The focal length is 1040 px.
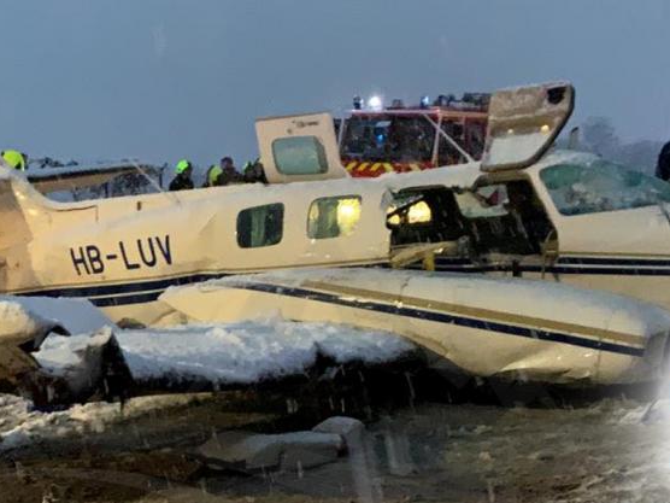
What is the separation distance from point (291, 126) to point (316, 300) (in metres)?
2.28

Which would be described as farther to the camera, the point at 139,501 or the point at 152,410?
the point at 152,410

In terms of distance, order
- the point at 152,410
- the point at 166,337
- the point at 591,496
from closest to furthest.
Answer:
the point at 591,496, the point at 166,337, the point at 152,410

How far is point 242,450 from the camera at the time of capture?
5.93 m

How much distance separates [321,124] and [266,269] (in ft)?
4.93

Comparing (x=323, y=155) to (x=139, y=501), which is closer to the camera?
(x=139, y=501)

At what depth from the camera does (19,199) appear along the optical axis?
10.6 meters

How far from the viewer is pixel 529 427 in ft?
21.0

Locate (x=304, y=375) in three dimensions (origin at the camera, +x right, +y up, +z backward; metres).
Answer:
(-0.20, -0.81, -6.79)

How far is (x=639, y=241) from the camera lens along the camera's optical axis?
7590mm

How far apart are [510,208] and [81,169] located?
19.7ft

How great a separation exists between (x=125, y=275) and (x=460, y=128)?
10.7 m

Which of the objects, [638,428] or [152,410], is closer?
[638,428]

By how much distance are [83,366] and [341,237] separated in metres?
3.59

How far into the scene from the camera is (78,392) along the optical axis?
5232mm

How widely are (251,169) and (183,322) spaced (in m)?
8.33

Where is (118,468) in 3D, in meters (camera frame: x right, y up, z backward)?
(-1.28, -1.28, -6.14)

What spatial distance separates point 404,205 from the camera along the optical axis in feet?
28.5

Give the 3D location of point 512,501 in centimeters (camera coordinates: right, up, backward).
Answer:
(82, -115, -476)

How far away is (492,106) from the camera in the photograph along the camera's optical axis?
8327mm

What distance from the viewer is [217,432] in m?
7.03

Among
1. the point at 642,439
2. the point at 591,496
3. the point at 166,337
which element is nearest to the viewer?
the point at 591,496

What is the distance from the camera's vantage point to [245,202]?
9.12 meters
